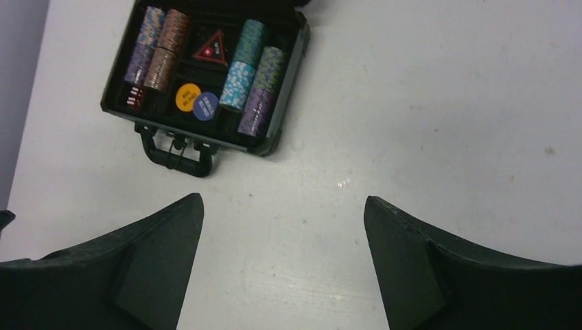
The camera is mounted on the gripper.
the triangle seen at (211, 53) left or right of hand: Left
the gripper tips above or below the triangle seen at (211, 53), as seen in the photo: Below
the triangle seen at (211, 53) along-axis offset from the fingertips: 0.386 metres
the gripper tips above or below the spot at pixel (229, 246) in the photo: Above
